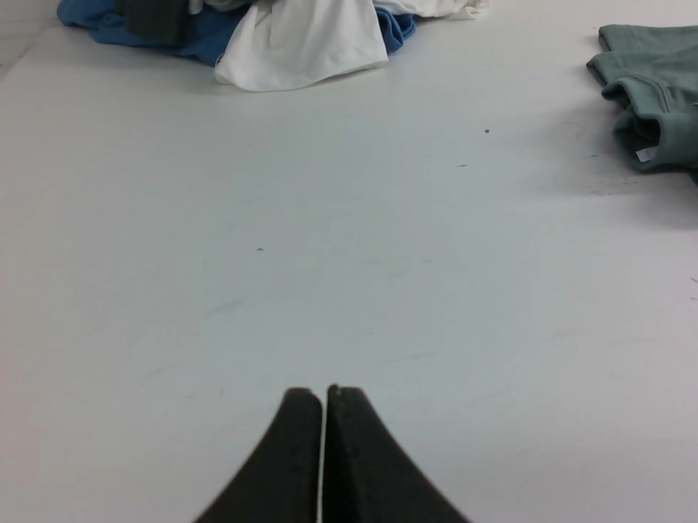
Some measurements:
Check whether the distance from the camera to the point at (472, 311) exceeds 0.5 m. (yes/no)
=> No
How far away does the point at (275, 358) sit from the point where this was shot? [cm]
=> 30.6 cm
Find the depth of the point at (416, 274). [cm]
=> 34.6 cm
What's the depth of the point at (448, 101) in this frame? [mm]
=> 499 mm
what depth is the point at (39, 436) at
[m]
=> 0.278 m
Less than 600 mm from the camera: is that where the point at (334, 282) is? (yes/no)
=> Yes
